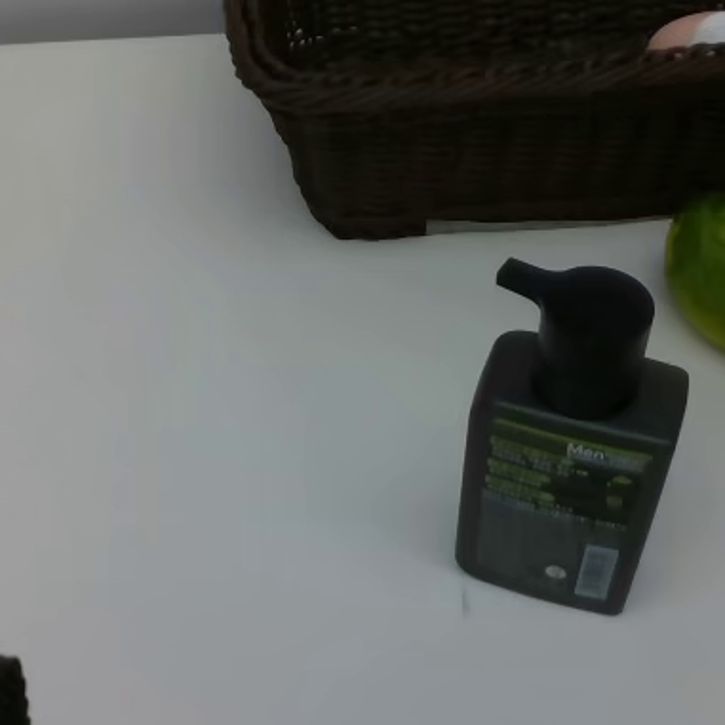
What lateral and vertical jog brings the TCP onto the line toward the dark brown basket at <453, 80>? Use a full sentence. Depth aside, aligning with the dark brown basket at <453, 80> needs a move of 0.030 m right and 0.014 m up.
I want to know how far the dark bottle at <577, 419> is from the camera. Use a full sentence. The camera sees the dark bottle at <577, 419> at a depth of 0.347 m.
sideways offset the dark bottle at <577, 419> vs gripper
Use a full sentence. To line the gripper up with the dark bottle at <577, 419>, it needs to move 0.059 m right.
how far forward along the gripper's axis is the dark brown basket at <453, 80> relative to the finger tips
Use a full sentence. Along the tool axis, the dark brown basket at <453, 80> sits beyond the tool tip by 0.368 m.
